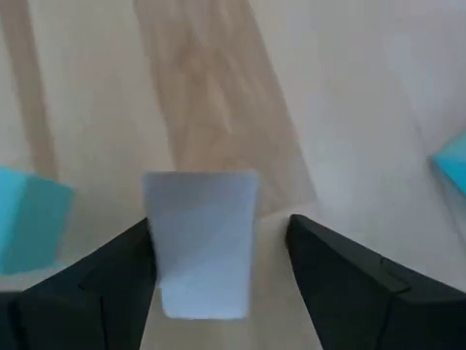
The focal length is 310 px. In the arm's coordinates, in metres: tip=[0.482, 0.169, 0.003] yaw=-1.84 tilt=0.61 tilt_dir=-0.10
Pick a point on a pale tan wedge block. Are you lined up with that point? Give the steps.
Pale tan wedge block: pixel (202, 244)
Spot straight below the gripper: (229, 229)
Gap right in the image ≈ -0.007 m
Gap up in the image ≈ -0.006 m
Image right, in the arm's axes = (cos(yaw), sin(yaw)) = (cos(-1.84), sin(-1.84)) = (-0.266, -0.964)
Image up, in the arm's axes = (-sin(yaw), cos(yaw)) = (0.964, -0.266)
Move = gap right × image right + gap up × image up = -0.007 × (-0.266, -0.964) + (-0.006) × (0.964, -0.266) = (-0.004, 0.008) m
Target = tip + move = (0.482, 0.169) + (-0.004, 0.008) = (0.478, 0.177) m
Distance to move = √((-0.004)² + 0.008²) = 0.009 m
Lined up (within 0.02 m)? 0.009 < 0.02, so yes
